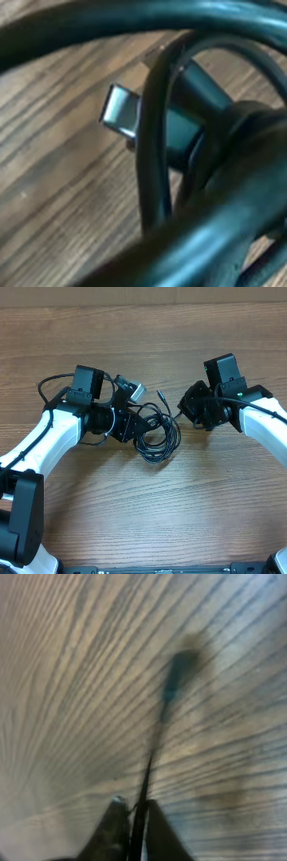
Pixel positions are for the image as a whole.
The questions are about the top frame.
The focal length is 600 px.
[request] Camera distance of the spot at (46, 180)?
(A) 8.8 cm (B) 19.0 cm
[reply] (B) 19.0 cm
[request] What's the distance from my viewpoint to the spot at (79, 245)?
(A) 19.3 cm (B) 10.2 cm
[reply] (A) 19.3 cm
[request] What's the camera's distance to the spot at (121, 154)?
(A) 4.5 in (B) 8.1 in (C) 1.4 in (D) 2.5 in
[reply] (B) 8.1 in
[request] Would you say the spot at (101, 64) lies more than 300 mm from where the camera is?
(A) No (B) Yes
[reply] (A) No
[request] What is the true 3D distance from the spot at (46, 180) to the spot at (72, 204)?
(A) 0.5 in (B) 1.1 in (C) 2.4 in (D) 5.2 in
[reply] (A) 0.5 in
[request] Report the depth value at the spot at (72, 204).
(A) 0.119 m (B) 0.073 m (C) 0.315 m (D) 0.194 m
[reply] (D) 0.194 m
